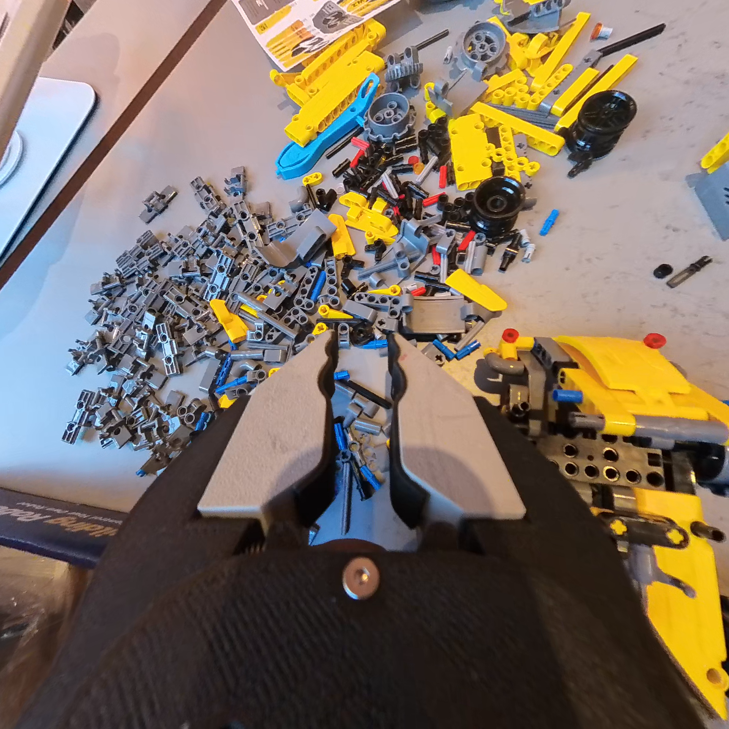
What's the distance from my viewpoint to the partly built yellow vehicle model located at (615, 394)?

About 10.7 cm

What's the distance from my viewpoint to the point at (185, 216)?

About 25.5 cm

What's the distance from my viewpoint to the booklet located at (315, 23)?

About 27.1 cm

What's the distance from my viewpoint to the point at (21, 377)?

About 24.6 cm

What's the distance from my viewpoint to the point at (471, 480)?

About 7.0 cm

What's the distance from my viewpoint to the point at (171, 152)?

About 27.6 cm

